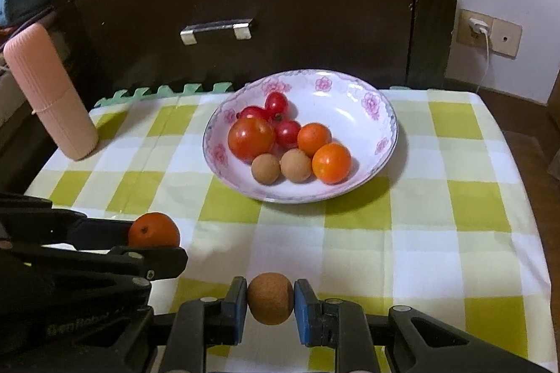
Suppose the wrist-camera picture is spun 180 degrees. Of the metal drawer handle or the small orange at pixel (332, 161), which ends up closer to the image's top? the small orange
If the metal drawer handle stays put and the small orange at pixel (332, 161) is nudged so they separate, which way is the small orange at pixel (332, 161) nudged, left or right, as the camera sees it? right
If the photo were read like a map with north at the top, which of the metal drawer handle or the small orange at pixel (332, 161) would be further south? the small orange
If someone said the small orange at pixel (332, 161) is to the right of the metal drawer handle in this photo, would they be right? yes
